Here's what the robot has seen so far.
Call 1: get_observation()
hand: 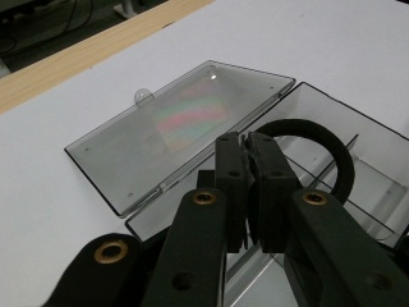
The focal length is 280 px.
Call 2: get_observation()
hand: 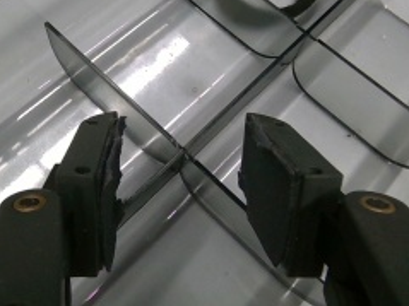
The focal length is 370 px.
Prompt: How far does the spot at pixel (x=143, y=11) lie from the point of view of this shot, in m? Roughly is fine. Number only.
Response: 0.14

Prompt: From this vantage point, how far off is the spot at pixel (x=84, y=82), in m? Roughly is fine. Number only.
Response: 0.12

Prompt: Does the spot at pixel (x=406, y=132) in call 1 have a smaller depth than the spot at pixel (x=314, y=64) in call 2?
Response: no

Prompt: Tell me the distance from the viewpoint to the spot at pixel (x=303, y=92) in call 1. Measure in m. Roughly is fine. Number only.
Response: 0.24

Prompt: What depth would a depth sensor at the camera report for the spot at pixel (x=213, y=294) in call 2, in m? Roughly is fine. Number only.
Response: 0.11

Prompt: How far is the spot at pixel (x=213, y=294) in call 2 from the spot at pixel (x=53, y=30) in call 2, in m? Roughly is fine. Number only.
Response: 0.09

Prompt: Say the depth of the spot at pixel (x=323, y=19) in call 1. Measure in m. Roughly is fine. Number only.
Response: 0.38

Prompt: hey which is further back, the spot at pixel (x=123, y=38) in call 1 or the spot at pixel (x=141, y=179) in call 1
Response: spot at pixel (x=123, y=38) in call 1

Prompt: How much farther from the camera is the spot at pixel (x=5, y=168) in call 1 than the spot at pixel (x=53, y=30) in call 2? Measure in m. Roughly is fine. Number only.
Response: 0.15

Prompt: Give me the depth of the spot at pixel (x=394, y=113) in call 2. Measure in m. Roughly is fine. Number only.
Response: 0.12

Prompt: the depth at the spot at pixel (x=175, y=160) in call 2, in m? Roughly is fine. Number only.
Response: 0.10

